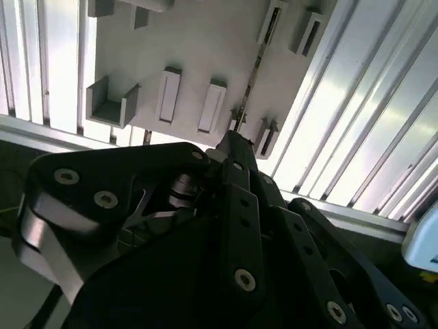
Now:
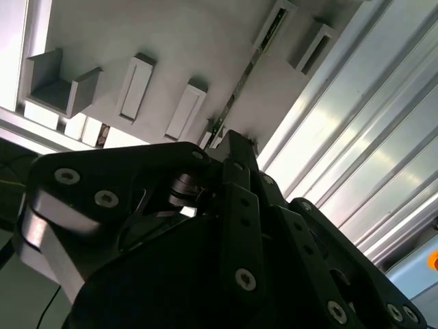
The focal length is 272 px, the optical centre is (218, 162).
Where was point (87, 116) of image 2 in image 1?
[133, 126]
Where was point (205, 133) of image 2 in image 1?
[231, 121]
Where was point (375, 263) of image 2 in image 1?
[408, 216]
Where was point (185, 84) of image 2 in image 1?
[208, 84]
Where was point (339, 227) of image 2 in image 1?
[366, 186]
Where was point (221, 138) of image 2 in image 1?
[245, 123]
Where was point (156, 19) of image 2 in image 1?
[176, 37]
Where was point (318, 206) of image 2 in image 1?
[342, 170]
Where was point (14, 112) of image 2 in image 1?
[75, 133]
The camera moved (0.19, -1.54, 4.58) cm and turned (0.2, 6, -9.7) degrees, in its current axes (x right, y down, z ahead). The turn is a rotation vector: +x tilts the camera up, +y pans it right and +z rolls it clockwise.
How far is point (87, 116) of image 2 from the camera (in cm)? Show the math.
Same point in image 1: (133, 126)
Lens distortion: small
With the camera's turn undone = (133, 126) rotated by (-0.2, -6, 9.7) degrees = (108, 109)
Shift in x = 108 - 87 = 21 px
Pixels from centre = 108 - 218 = -110 px
Depth = (focal length * move right - pixels from centre * move ahead) / shift = (272 * 0.19 - (-110) * 4.58) / 21 = (51.68 - (-503.8)) / 21 = 555.48 / 21 = 26.5 cm
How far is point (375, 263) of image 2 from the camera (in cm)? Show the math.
Same point in image 1: (408, 216)
Lens distortion: small
With the camera's turn undone = (408, 216) rotated by (-0.2, -6, 9.7) degrees = (358, 241)
Shift in y = 241 - 263 = -22 px
Pixels from centre = 241 - 162 = 79 px
Depth = (focal length * move down - pixels from centre * move ahead) / shift = (272 * (-1.54) - 79 * 4.58) / (-22) = (-418.88 - 361.82) / (-22) = -780.7 / (-22) = 35.5 cm
